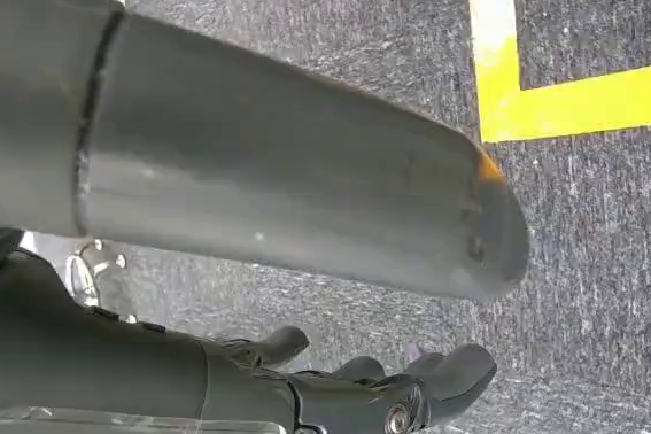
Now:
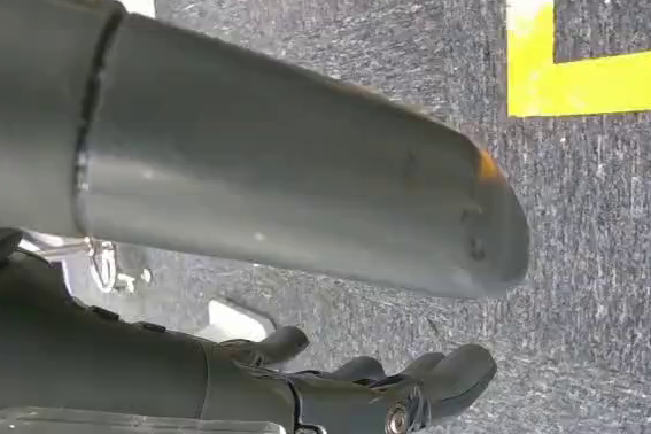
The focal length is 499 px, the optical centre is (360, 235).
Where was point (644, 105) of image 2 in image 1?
[609, 124]
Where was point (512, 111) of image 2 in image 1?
[485, 138]
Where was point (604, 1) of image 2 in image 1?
[563, 31]
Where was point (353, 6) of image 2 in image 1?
[326, 45]
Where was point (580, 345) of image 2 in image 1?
[569, 361]
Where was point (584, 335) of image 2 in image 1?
[572, 352]
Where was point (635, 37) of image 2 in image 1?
[594, 62]
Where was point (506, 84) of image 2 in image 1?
[478, 112]
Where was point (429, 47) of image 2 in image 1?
[402, 81]
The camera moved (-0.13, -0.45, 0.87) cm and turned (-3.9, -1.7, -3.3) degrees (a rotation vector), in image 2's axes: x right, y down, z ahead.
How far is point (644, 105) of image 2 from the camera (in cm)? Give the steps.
Same point in image 1: (609, 124)
Lens distortion: small
Corrected for the turn = (609, 124) rotated by (3.9, 1.7, 3.3) degrees = (639, 101)
Shift in x = 639 − 644 = -5 px, too small to triangulate
Depth by eye ≈ 52.7 cm
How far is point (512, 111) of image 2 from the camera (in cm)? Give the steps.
Same point in image 1: (485, 138)
Lens distortion: small
Corrected for the turn = (485, 138) rotated by (3.9, 1.7, 3.3) degrees = (509, 109)
Shift in x = 509 − 512 = -3 px, too small to triangulate
Depth by eye ≈ 63.6 cm
